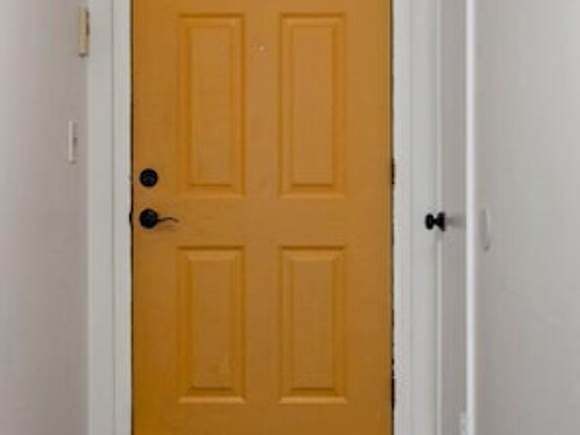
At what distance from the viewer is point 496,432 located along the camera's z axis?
2.88m

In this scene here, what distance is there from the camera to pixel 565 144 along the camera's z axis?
222cm

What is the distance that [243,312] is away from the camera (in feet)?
12.3

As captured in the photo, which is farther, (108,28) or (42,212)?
(108,28)

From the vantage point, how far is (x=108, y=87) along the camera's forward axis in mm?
3695

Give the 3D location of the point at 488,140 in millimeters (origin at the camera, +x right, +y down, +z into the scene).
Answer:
(556, -217, 2908)

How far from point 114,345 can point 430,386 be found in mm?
1143

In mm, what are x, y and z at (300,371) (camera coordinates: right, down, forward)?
(38, 555, 3760)

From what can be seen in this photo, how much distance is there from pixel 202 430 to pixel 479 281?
1266mm

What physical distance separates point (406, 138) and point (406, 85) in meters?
0.19

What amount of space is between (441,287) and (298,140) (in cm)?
73

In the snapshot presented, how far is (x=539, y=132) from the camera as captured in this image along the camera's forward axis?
7.95 feet

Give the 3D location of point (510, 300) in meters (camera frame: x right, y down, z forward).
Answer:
(0.57, 0.21, 2.70)

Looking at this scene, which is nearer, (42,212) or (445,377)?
(42,212)

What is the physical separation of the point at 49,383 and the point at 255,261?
3.12 ft

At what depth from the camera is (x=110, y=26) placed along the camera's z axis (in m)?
3.68

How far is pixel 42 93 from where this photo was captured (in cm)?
293

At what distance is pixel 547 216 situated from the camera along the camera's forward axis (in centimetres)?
237

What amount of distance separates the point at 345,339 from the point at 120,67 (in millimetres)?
1277

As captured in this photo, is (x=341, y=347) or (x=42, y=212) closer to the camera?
(x=42, y=212)

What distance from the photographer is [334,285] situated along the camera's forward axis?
12.3 feet
